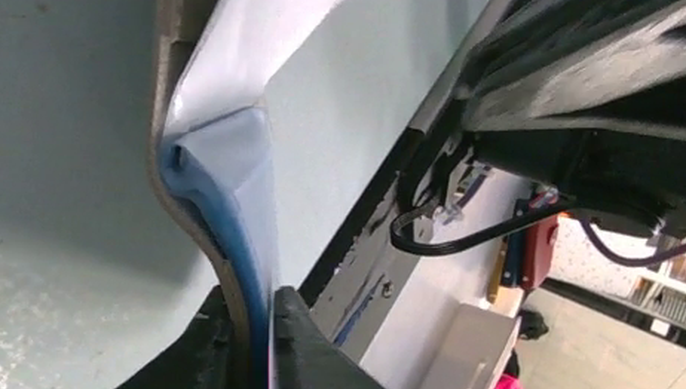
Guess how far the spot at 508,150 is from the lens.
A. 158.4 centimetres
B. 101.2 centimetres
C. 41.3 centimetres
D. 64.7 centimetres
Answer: C
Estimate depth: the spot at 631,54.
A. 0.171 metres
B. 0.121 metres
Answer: B
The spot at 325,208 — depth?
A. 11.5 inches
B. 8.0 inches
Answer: A
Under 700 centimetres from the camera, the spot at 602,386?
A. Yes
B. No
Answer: A
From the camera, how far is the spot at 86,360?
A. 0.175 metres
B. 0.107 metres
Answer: A
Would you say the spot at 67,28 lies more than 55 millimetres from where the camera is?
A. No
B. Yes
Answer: B
